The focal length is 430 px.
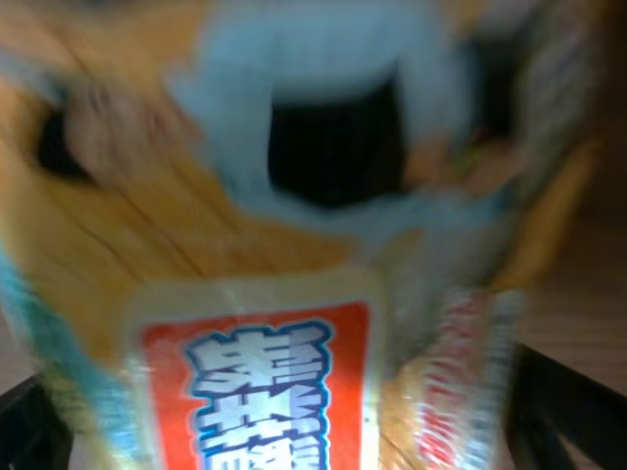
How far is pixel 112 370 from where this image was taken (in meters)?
0.078

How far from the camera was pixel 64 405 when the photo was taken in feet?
0.262

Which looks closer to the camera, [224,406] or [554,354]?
[224,406]

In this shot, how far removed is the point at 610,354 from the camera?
0.141 m

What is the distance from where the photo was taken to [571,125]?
0.122m

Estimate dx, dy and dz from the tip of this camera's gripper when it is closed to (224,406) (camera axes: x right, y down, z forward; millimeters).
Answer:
(-8, 0, -12)

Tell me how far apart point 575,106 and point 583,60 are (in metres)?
0.011

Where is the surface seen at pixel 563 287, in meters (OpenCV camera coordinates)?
(0.075, 0.016, 0.135)

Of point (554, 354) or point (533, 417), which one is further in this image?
point (554, 354)

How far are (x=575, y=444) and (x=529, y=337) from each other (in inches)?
2.70

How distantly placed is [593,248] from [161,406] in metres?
0.126

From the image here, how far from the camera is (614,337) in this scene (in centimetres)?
14.0

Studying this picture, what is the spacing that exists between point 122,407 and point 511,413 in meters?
0.079

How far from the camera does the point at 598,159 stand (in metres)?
0.125

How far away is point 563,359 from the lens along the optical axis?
14.2 cm

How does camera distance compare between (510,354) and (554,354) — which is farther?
(554,354)

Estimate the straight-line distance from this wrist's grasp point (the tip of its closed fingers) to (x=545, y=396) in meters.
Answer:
0.054

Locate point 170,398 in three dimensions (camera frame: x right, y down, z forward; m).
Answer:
(-0.028, 0.032, 0.080)

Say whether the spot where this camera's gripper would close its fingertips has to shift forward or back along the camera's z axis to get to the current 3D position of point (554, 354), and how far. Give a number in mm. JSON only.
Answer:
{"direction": "forward", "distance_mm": 47}

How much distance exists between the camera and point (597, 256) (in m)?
0.133

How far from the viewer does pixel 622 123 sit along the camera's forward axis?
0.123 meters

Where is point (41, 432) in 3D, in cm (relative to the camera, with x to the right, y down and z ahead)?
(-5.3, 3.9, 7.7)
